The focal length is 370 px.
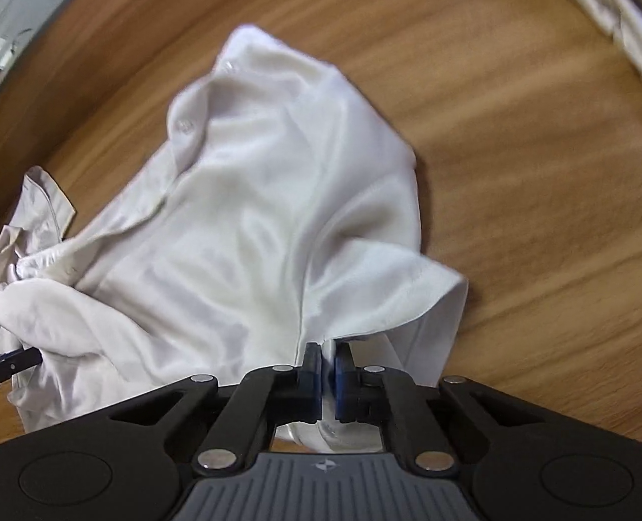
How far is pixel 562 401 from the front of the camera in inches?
6.03

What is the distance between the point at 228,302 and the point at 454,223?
0.149m

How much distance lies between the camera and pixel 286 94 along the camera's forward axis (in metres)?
0.232

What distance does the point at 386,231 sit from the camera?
0.181 meters

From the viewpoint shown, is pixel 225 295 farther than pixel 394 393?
Yes

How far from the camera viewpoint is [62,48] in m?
0.272

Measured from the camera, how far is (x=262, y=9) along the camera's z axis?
0.865 ft

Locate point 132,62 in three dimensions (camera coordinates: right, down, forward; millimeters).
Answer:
(-198, -207, 310)

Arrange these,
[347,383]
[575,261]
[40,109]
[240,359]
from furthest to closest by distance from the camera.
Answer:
[40,109] → [240,359] → [575,261] → [347,383]

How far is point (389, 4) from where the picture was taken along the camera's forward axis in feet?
0.717

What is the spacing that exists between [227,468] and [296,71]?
24.1 cm

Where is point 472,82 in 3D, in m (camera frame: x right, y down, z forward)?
(0.091, -0.108, 0.193)

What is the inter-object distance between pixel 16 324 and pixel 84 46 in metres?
0.315

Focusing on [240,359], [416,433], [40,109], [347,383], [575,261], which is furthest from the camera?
[40,109]

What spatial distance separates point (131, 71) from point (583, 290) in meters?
0.441

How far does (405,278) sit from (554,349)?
0.090 meters

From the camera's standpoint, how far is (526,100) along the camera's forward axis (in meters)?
0.179

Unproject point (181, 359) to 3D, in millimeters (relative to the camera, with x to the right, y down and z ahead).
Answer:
(-101, 72, 248)

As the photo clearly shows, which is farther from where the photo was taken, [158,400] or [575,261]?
[575,261]

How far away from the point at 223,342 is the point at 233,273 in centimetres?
4.6

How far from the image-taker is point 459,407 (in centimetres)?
7.2

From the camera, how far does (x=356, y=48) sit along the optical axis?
0.226m

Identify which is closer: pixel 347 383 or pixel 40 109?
pixel 347 383
